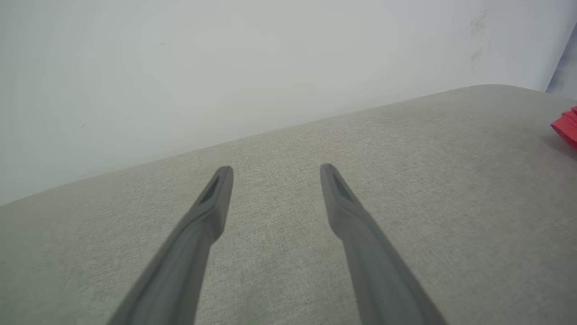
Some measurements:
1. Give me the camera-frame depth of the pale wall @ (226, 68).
About 474 mm.
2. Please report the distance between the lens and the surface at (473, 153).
About 255 mm.
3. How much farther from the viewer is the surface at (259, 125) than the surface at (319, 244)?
About 377 mm.
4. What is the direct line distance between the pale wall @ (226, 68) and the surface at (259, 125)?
About 153 mm.
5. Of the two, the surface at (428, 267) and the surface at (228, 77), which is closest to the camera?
The surface at (428, 267).
